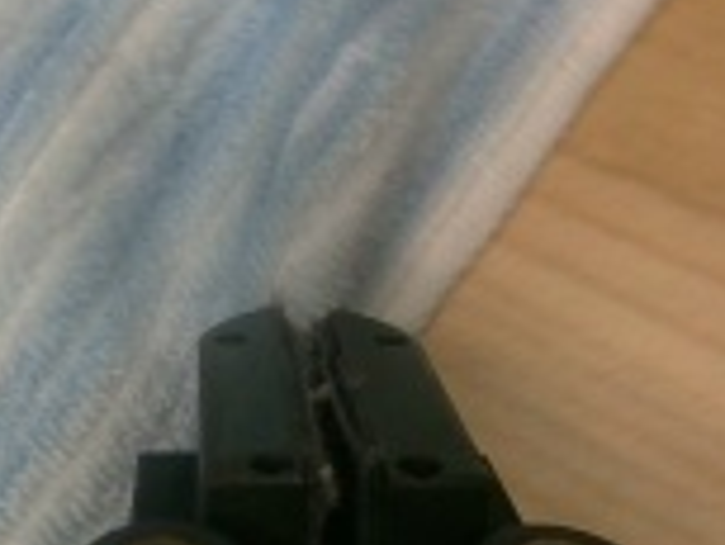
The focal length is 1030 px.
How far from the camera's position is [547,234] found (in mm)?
125

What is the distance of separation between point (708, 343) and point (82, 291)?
0.235 feet

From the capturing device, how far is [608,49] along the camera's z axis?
0.433 feet

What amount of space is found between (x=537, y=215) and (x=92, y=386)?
0.055 meters

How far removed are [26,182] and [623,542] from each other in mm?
78

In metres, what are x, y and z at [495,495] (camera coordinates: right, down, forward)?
(0.010, 0.017, 0.078)

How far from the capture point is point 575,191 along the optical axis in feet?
0.416

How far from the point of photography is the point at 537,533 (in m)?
0.076

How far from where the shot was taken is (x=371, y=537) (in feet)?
0.248

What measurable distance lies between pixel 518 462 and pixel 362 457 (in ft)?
0.139

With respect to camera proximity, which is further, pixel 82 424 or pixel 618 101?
pixel 618 101

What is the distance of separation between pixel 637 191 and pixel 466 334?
0.027m

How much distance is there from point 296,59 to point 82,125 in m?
0.026

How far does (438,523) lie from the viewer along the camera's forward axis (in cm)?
7.6

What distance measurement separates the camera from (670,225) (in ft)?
0.419

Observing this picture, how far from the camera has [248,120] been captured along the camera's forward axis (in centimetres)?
12.2

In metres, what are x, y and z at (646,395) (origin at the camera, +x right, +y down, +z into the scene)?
(0.031, 0.014, 0.122)

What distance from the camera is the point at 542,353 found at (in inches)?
4.77

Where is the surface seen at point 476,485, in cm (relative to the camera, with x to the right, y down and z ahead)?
(0.8, 1.6, 7.6)
